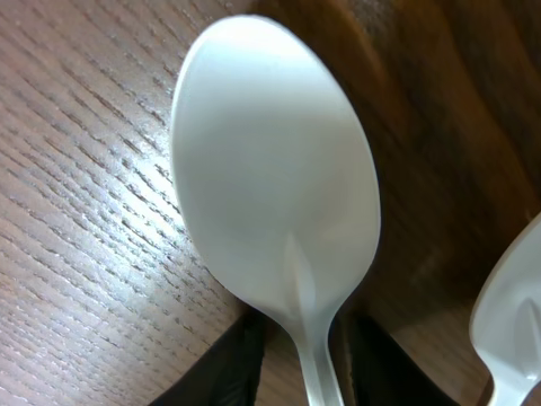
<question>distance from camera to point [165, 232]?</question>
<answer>~9 cm</answer>
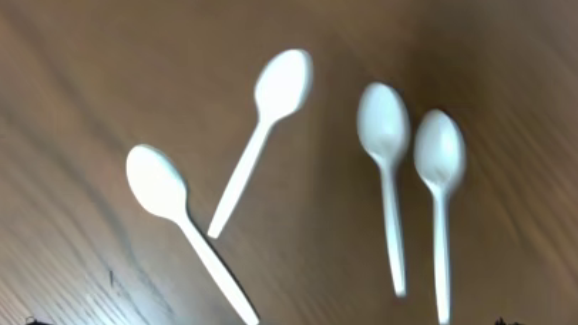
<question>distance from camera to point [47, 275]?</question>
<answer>~35 cm</answer>
